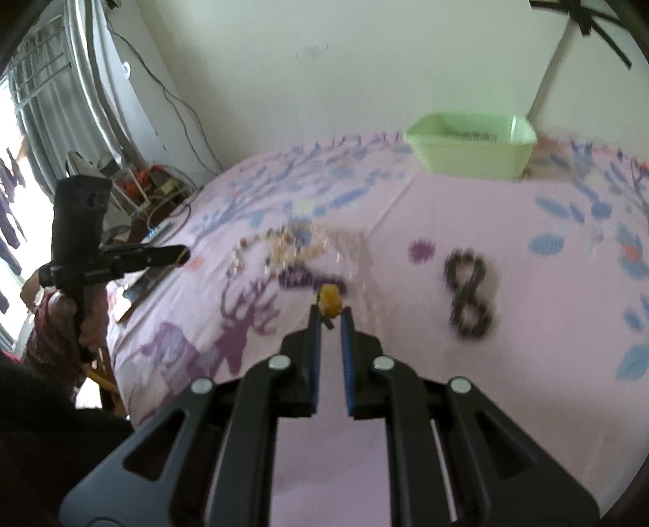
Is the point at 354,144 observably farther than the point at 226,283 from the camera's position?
Yes

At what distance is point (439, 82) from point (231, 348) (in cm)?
47.6

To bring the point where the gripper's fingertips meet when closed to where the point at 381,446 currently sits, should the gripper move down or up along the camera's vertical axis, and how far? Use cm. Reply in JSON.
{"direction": "down", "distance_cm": 7.0}

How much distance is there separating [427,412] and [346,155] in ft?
1.49

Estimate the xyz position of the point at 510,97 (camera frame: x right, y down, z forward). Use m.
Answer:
(0.287, -0.251, 0.255)

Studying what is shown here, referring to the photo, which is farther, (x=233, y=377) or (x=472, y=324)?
(x=233, y=377)

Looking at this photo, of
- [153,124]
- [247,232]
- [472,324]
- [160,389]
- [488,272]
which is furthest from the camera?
[153,124]

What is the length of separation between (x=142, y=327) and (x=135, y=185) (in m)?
0.75

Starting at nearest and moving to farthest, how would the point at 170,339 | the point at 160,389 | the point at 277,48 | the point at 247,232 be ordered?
the point at 160,389 < the point at 170,339 < the point at 247,232 < the point at 277,48

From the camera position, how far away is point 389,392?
71mm

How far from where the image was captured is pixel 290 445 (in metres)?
0.12

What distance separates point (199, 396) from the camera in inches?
2.42

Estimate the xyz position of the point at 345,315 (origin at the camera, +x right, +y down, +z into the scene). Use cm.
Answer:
(0.8, 2.7, 11.3)

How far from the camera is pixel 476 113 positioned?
0.31 metres

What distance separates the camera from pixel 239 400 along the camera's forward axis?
62 mm

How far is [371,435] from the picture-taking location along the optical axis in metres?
0.12

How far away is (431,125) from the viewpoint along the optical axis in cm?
34.8

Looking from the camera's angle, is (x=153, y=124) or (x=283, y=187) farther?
(x=153, y=124)

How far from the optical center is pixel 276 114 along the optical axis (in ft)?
1.80

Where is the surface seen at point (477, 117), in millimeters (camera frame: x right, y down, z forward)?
(246, -230, 312)

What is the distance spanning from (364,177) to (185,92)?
753mm

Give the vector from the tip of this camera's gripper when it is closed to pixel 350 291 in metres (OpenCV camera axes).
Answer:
(0.016, -0.008, 0.070)

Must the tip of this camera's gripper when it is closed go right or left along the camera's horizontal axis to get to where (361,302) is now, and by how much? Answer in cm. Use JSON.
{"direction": "right", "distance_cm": 2.4}

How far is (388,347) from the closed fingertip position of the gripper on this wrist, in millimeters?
51

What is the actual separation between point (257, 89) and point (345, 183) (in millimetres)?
408

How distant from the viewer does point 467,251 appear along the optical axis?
18.4 centimetres

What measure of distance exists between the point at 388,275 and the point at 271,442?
163 millimetres
